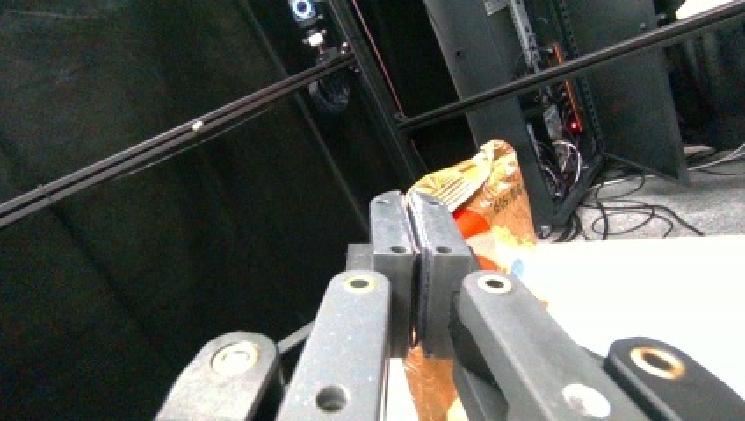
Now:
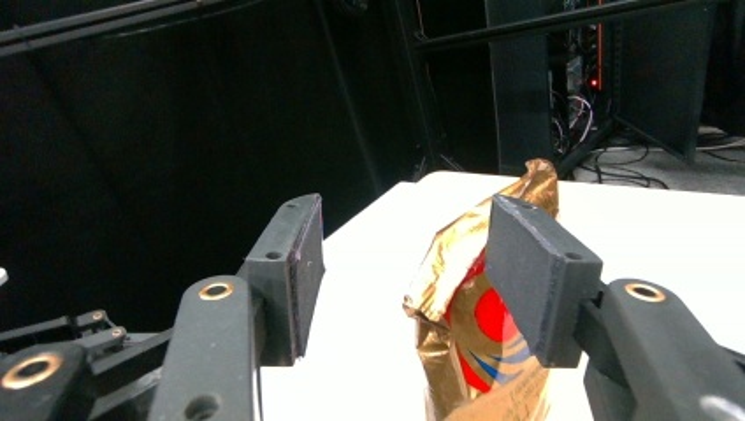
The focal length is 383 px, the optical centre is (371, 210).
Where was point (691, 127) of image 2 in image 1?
[676, 153]
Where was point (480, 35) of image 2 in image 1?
[456, 108]
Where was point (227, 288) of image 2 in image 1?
on the gripper
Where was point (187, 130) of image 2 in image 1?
[197, 245]
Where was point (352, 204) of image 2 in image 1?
hidden
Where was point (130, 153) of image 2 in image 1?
[147, 277]
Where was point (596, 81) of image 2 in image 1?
[575, 123]
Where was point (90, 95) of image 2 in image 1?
[106, 231]
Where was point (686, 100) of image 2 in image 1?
[663, 128]
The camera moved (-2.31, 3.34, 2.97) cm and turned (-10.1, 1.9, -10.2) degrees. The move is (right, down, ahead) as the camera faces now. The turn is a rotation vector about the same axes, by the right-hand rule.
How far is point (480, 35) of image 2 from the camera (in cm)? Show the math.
Same point in image 1: (456, 108)
Lens distortion: small
With the camera's turn undone = (456, 108) rotated by (10.1, -1.9, 10.2) degrees = (471, 50)
Shift in y = 50 - 35 = 15 px
Pixels from centre = 50 - 210 = -160 px
Depth = (focal length * move down - pixels from centre * move ahead) / shift = (383 * 3.34 - (-160) * 2.97) / 15 = (1279.22 - (-475.2)) / 15 = 1754.42 / 15 = 117.0 cm
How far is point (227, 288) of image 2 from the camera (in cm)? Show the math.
Same point in image 1: it moves with the camera, so can't triangulate
Estimated depth: about 7.2 cm
